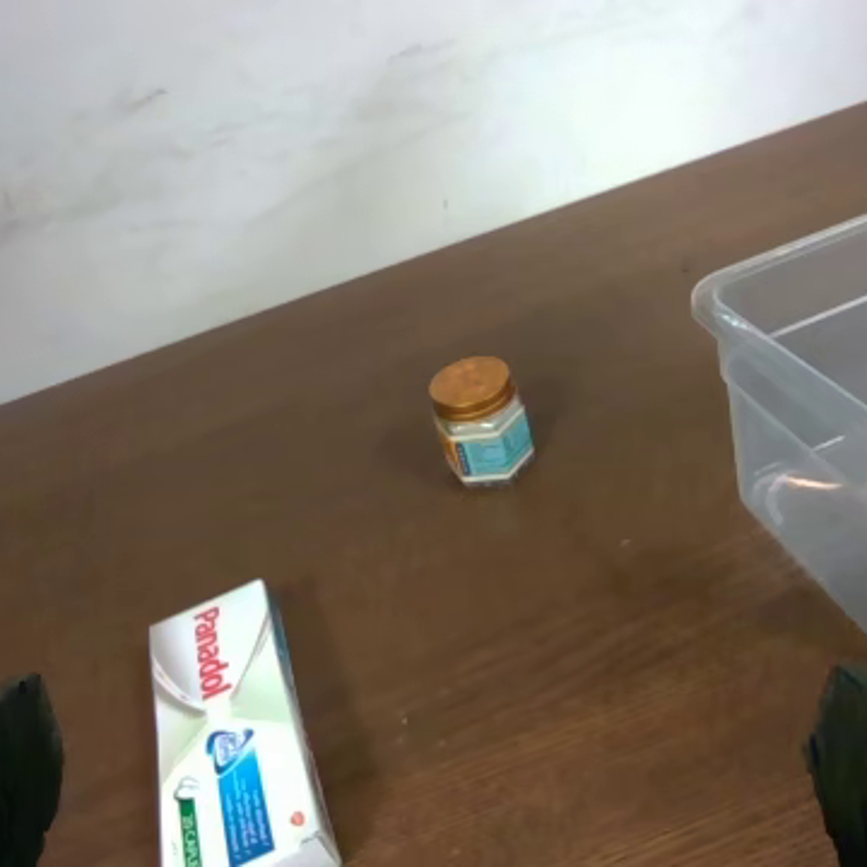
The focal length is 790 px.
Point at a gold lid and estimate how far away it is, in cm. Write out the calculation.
Pixel: (470, 381)
Edges: (435, 402), (509, 374)
Size in pixels = sqrt((509 - 435)^2 + (402 - 374)^2) = 79 px
True size ≈ 3.7 cm
Distance from the camera = focal length * true size / size in pixels = 790 * 3.7 / 79 = 37.0 cm
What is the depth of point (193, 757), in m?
0.264
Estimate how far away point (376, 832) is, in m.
0.256
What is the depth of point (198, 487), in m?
0.445
